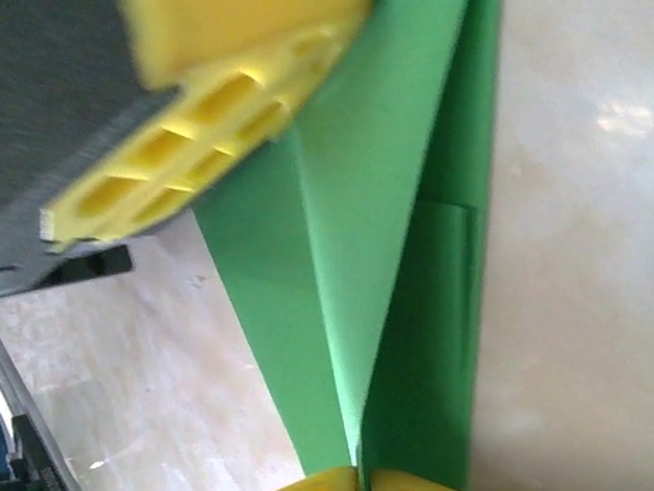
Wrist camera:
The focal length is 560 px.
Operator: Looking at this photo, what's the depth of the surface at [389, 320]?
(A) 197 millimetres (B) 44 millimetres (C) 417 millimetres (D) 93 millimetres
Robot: D
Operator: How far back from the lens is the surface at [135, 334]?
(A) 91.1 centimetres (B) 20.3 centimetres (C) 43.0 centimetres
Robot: B
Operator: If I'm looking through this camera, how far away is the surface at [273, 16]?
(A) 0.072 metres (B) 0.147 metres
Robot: A
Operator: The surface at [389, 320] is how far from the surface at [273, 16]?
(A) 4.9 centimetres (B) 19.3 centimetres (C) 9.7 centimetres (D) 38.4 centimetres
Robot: A
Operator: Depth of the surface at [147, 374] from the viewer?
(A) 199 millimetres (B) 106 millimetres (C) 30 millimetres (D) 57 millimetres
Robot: A
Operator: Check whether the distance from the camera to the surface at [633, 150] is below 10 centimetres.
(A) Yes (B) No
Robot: A
